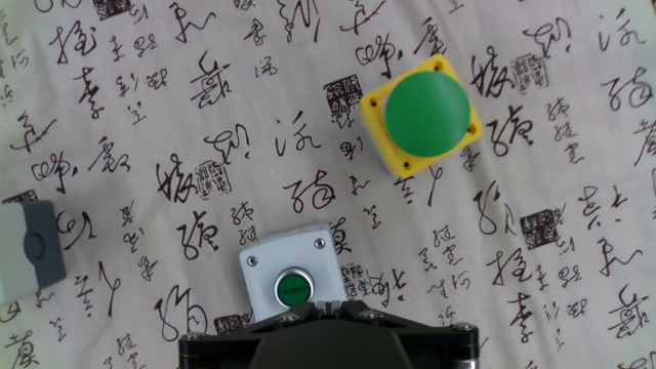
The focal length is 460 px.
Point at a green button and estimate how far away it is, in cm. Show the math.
Location: (426, 109)
Edge pixels: (385, 114), (469, 114)
Size in pixels = 469 - 385 = 84 px
Physical size ≈ 5.8 cm
Depth = focal length * physical size / size in pixels = 460 * 5.8 / 84 = 31.8 cm
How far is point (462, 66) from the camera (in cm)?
40.3
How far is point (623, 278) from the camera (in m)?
0.411
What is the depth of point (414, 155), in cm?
32.7
